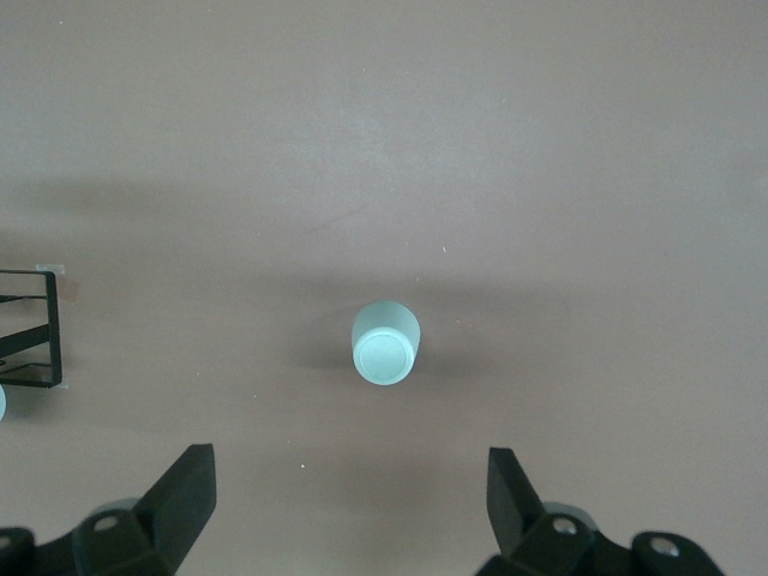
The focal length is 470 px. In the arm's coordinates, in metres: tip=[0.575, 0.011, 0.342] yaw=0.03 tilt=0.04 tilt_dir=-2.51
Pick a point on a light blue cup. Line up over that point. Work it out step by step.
Light blue cup: pixel (385, 329)
Spot straight below the gripper: (383, 302)
Error right in the image ~ 0.004 m
Error up in the image ~ -0.013 m
Image right, in the arm's axes = (cos(yaw), sin(yaw)) = (cos(0.03), sin(0.03)) = (1.000, 0.030)
Image up, in the arm's axes = (-sin(yaw), cos(yaw)) = (-0.030, 1.000)
Move = error right * image right + error up * image up = 0.004 * (1.000, 0.030) + (-0.013) * (-0.030, 1.000) = (0.004, -0.013) m
New position = tip + move = (0.575, 0.011) + (0.004, -0.013) = (0.579, -0.002) m
Length of the move = sqrt(0.004**2 + (-0.013)**2) = 0.014 m
Lined up to begin with (within 0.02 m)? 0.014 < 0.02, so yes
